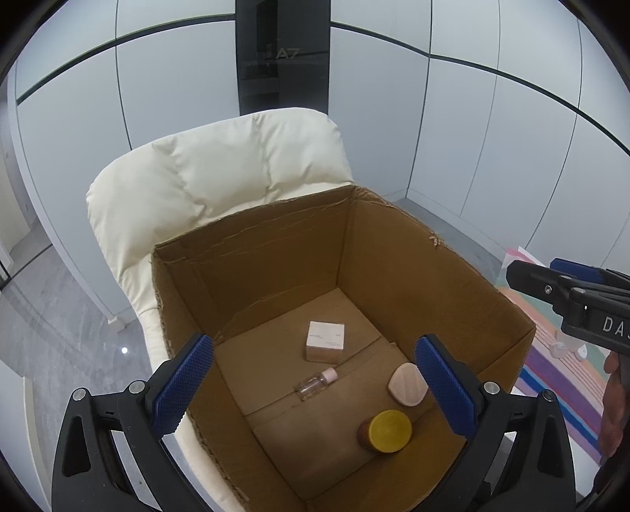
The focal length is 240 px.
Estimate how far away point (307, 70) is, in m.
0.680
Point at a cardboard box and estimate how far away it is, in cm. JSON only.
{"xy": [414, 256], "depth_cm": 28.2}
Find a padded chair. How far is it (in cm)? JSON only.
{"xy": [221, 173], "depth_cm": 38.3}
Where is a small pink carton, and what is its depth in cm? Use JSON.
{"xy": [326, 341], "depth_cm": 32.5}
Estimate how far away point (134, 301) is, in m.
0.291
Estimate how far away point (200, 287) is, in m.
0.285
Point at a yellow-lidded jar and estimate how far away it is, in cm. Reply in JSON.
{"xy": [388, 430], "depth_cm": 23.0}
